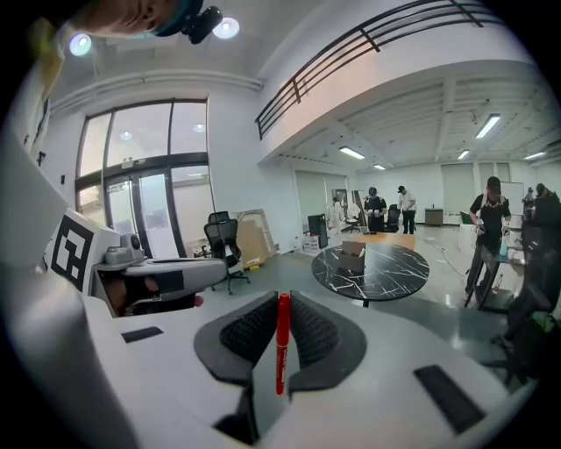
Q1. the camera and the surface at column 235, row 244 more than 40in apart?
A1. yes

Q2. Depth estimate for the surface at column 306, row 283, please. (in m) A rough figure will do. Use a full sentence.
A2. The estimated depth of the surface at column 306, row 283 from the camera is 2.07m.

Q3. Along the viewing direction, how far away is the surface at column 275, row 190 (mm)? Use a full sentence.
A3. The distance from the camera to the surface at column 275, row 190 is 3788mm.

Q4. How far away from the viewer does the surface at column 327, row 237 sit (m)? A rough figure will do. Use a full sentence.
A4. From the viewpoint of this photo, the surface at column 327, row 237 is 4.46m away.

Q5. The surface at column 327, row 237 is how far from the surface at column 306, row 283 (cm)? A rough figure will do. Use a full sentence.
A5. Taking depth into account, the surface at column 306, row 283 and the surface at column 327, row 237 are 271cm apart.

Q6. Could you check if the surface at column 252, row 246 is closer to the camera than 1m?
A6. no

